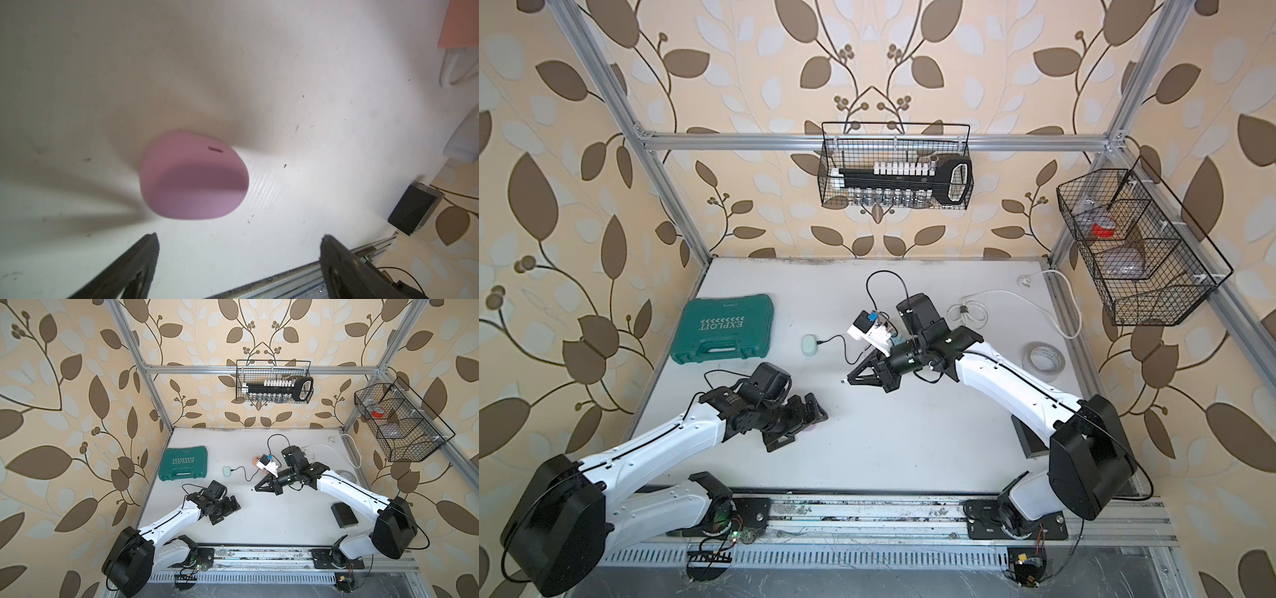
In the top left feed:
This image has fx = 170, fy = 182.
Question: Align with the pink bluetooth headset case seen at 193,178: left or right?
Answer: Left

